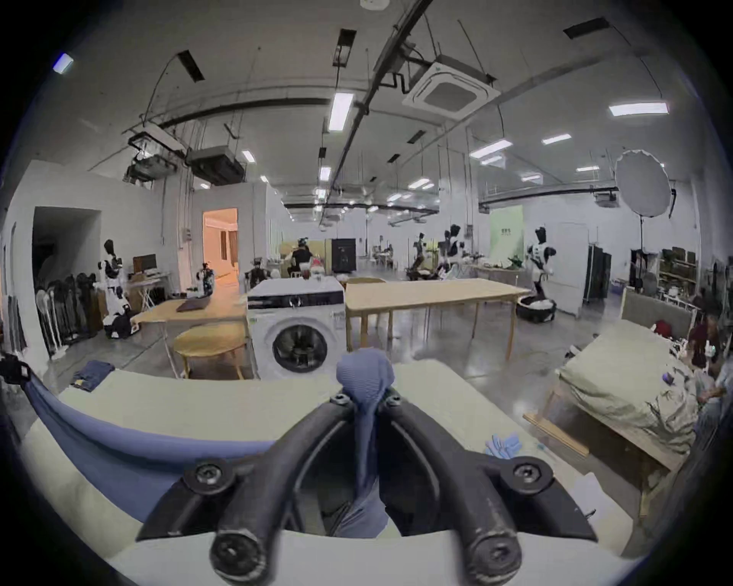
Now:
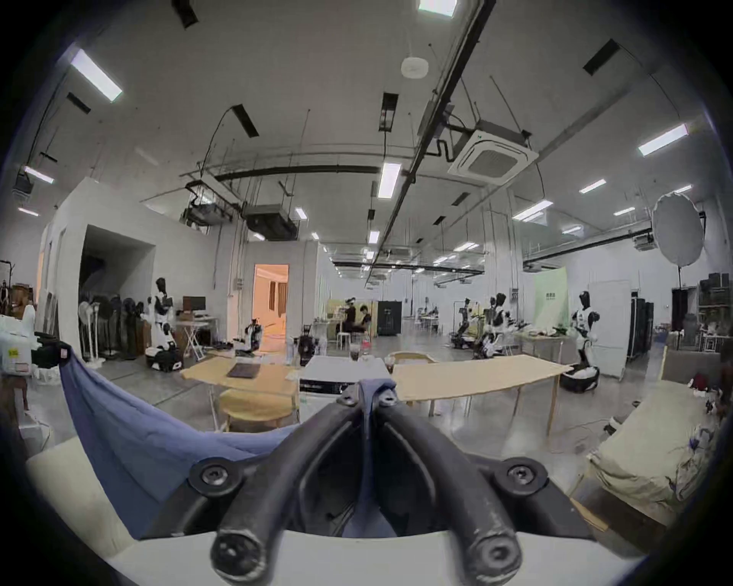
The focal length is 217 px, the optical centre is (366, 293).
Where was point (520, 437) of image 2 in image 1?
[482, 360]
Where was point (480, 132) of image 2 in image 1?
[439, 65]
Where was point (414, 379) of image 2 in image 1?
[366, 296]
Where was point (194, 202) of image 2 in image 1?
[137, 157]
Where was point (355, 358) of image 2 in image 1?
[306, 277]
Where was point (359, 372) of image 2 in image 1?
[312, 286]
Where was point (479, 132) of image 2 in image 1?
[438, 64]
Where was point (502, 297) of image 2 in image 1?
[456, 228]
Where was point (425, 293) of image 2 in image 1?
[379, 232]
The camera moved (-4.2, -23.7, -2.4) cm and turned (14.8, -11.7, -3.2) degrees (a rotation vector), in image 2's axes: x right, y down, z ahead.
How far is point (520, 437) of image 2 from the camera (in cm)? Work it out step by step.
Match in image 1: (482, 360)
Lens distortion: too large to triangulate
Depth by eye ≈ 147.5 cm
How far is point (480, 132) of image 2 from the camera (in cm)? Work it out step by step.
Match in image 1: (439, 65)
Lens distortion: too large to triangulate
Depth by eye ≈ 185.0 cm
